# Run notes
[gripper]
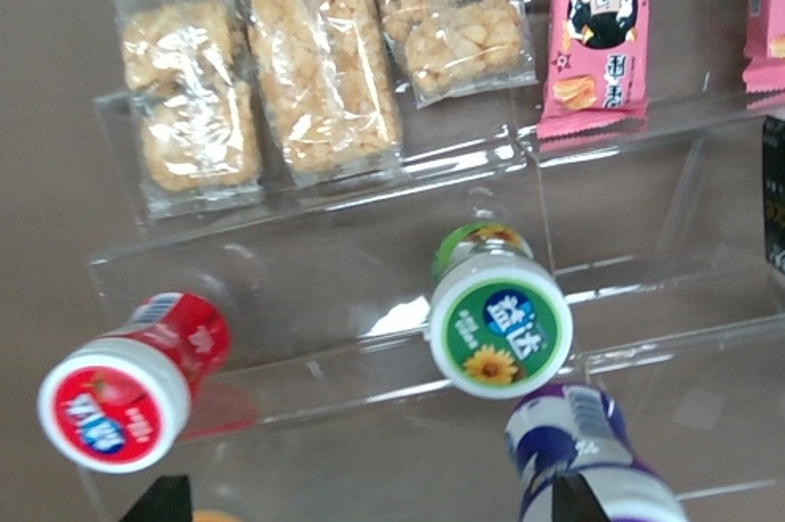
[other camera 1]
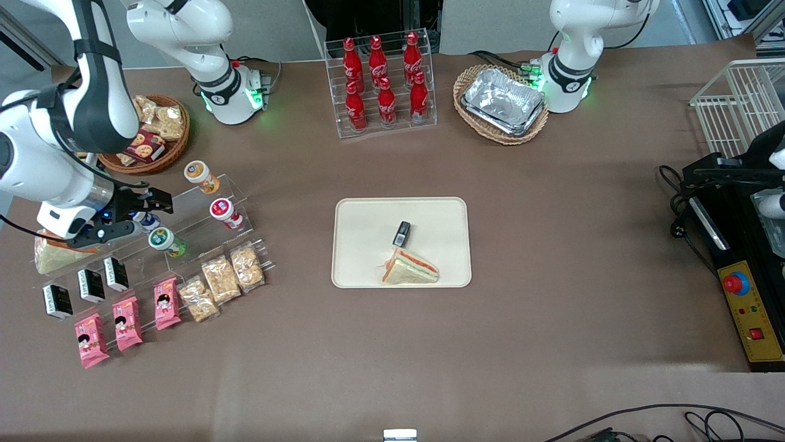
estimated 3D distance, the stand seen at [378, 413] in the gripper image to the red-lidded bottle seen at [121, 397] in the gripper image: 16cm
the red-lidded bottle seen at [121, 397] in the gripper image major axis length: 9cm
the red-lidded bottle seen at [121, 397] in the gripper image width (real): 5cm
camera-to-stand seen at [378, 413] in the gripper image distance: 36cm
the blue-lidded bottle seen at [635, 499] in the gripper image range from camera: 18cm
